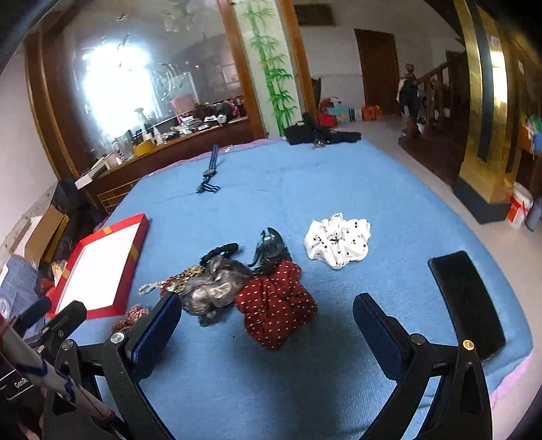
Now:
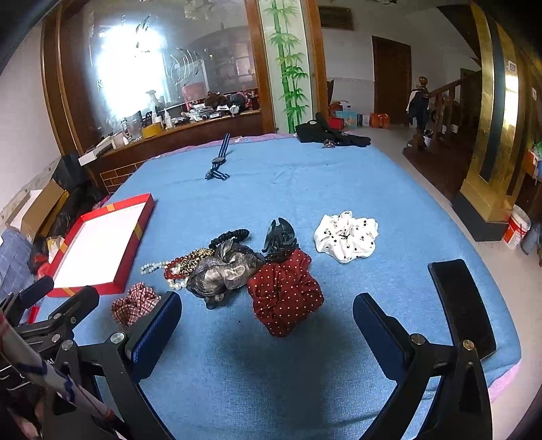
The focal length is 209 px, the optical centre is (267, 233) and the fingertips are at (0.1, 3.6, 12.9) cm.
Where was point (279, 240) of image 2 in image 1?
[269, 251]
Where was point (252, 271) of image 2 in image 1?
[239, 288]
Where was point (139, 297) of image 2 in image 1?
[136, 318]
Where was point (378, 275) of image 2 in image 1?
[375, 278]
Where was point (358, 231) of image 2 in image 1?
[349, 234]
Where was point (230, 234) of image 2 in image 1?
[218, 249]
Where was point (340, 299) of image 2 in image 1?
[335, 306]
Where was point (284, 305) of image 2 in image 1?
[274, 320]
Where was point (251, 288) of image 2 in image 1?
[239, 305]
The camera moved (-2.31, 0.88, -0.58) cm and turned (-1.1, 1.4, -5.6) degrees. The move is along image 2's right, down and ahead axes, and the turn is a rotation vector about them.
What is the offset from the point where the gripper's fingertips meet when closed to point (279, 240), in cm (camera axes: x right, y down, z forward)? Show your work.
Same point in image 1: (269, 251)
Lens distortion: small
With the camera's turn undone = (269, 251) rotated by (1.1, -1.4, 5.6) degrees = (262, 247)
Parallax in x = 262 - 279 = -17 px
Pixels from centre = 262 - 267 = -5 px
Depth = (focal length · move right - pixels from centre · move ahead) / parallax = (209 · (-2.31) - (-5) · (-0.58)) / (-17) = (-482.79 - 2.9) / (-17) = -485.69 / (-17) = 28.6 cm
Right of the camera = (x - centre x) · depth / focal length = (279 - 267) · 28.6 / 209 = 1.6 cm
Down from the camera = (y - centre y) · depth / focal length = (240 - 233) · 28.6 / 209 = 1.0 cm
Offset = (right, down, depth) - fingertips = (1.6, 1.0, 28.6) - (0.1, 3.6, 12.9) = (1.5, -2.6, 15.7) cm
If I closed now, would that point be between the fingertips? no
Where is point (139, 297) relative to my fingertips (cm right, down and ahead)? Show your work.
Same point in image 1: (136, 318)
Lens distortion: too large to triangulate
Estimated depth ≈ 22.0 cm
Right of the camera ≈ -16.4 cm
Down from the camera ≈ 8.1 cm
Offset = (right, down, depth) - fingertips = (-16.4, 8.1, 22.0) - (0.1, 3.6, 12.9) = (-16.5, 4.5, 9.1) cm
If I closed now, would that point be between the fingertips? no
